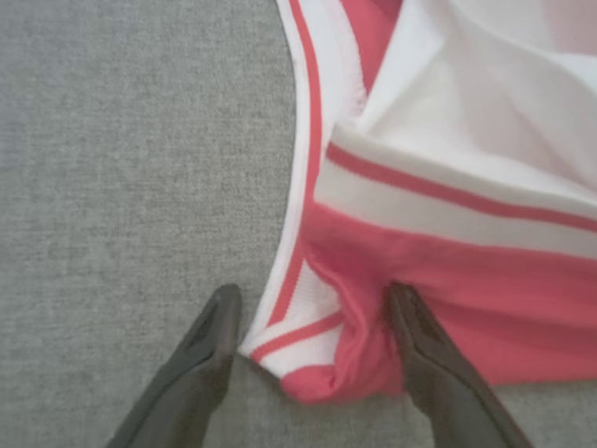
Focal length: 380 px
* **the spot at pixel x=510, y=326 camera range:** 3.9 in
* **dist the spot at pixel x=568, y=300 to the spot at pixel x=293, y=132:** 3.5 in
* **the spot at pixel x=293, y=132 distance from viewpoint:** 4.7 in
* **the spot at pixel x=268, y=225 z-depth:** 4.2 in
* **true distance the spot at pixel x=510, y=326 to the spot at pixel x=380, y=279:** 1.6 in
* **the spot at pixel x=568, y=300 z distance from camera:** 3.8 in
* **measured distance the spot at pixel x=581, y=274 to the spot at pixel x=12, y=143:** 6.0 in
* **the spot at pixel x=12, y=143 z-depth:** 4.2 in
